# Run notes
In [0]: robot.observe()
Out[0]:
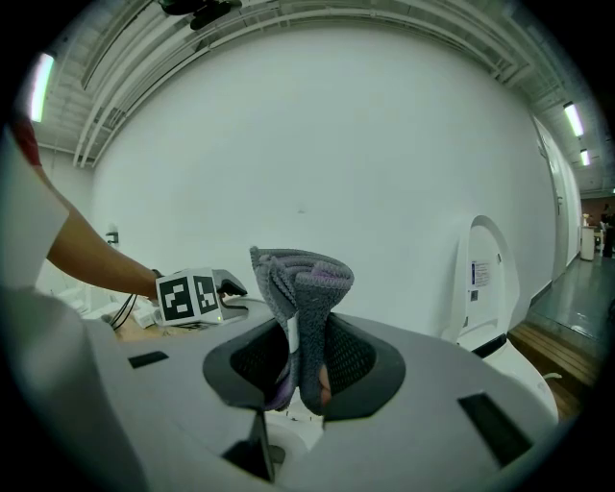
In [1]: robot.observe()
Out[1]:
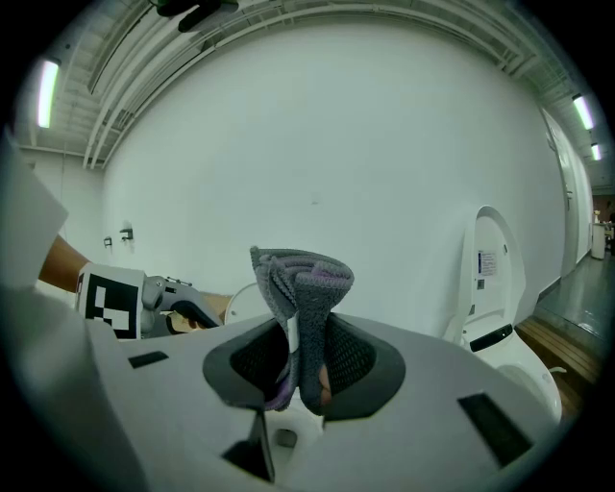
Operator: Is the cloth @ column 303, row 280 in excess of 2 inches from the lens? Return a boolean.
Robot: True
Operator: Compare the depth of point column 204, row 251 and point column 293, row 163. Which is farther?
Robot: Point column 204, row 251
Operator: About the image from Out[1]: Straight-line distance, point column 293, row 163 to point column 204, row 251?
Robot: 23.5 inches
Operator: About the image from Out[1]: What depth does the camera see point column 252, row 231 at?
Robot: 23.0 inches
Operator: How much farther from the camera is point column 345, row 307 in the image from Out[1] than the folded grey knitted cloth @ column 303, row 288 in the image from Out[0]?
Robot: 18.2 inches
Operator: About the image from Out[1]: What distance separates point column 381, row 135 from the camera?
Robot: 18.2 inches
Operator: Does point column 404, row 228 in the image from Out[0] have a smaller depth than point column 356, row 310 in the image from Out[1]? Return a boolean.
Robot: True
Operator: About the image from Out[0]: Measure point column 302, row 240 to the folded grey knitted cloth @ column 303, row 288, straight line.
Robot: 16.7 inches
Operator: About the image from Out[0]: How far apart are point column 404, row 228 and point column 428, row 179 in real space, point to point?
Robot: 9.2 inches
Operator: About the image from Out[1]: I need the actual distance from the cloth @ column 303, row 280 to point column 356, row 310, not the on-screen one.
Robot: 22.0 inches
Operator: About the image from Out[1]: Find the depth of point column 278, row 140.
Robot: 20.8 inches
